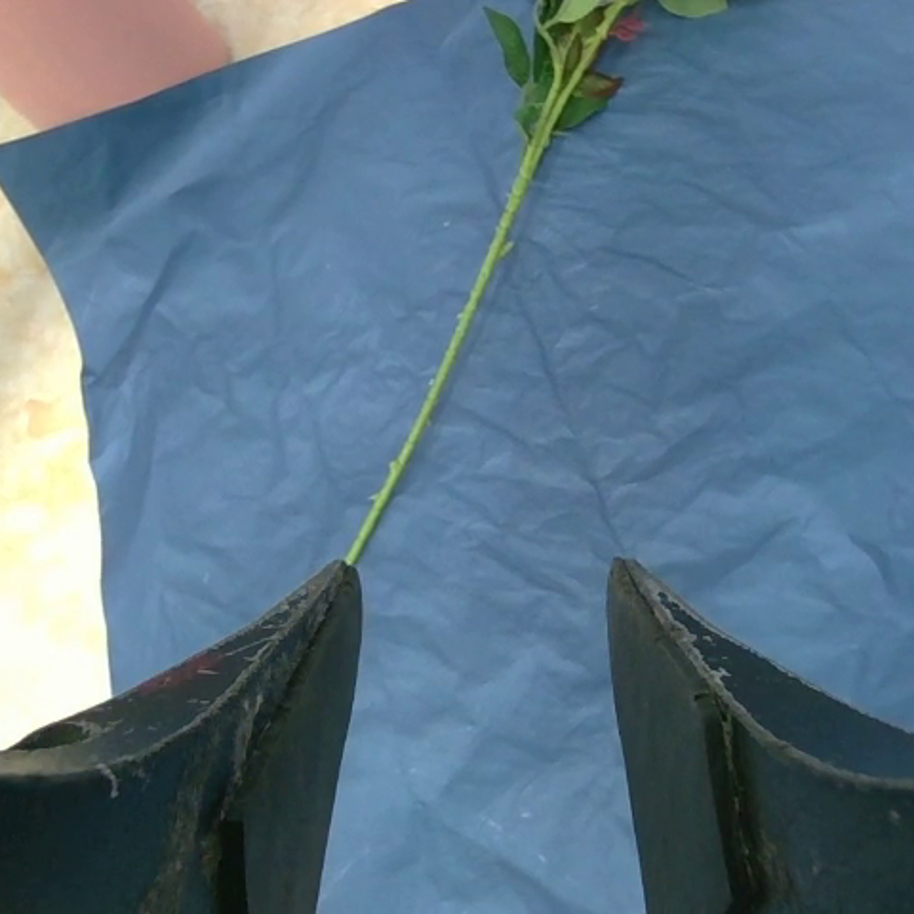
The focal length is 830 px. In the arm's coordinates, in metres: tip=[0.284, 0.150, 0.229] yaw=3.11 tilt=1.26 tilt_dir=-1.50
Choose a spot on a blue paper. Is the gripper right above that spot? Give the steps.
Blue paper: pixel (882, 376)
Going straight down, the gripper lands at: (648, 694)
Offset right in the image ≈ 0.107 m
Offset up in the image ≈ 0.123 m
Image right, in the arm's axes = (cos(yaw), sin(yaw)) = (cos(3.11), sin(3.11)) = (-1.000, 0.032)
Image up, in the arm's axes = (-sin(yaw), cos(yaw)) = (-0.032, -1.000)
Move = offset right * image right + offset up * image up = 0.107 * (-1.000, 0.032) + 0.123 * (-0.032, -1.000) = (-0.111, -0.120) m
New position = tip + move = (0.284, 0.150) + (-0.111, -0.120) = (0.173, 0.030) m
Distance to move = sqrt((-0.111)^2 + (-0.120)^2) = 0.163 m
Lined up (within 0.02 m)? 0.163 >= 0.02, so no
